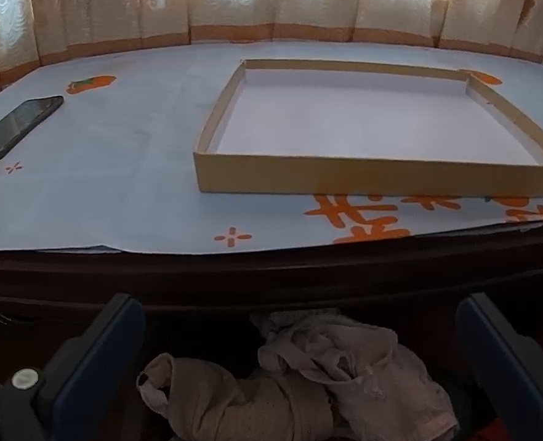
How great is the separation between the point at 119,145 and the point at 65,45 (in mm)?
493

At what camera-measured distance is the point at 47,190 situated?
26.0 cm

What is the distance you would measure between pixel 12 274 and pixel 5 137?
22.7 cm

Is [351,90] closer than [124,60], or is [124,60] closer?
[351,90]

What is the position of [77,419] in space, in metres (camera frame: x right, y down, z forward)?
(-0.044, 0.045, 0.067)

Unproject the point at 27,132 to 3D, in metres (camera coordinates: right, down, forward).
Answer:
(-0.276, -0.091, 0.348)

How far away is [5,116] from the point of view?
15.17 inches

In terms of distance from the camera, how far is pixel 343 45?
616mm

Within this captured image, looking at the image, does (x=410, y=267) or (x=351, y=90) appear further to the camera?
(x=351, y=90)

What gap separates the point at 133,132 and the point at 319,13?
0.463 meters

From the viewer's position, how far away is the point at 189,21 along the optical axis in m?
0.619

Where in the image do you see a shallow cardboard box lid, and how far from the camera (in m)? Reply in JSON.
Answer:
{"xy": [384, 133], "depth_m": 0.326}

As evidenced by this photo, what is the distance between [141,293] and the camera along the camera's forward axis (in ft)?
0.682

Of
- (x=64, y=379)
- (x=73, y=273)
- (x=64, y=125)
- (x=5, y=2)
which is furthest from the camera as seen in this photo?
(x=5, y=2)

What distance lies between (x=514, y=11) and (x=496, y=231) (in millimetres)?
672

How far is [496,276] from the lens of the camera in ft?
0.737

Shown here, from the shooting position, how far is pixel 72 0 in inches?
21.51

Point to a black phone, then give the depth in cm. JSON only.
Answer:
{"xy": [11, 130], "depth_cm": 34.8}

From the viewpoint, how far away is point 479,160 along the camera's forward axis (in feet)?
0.940
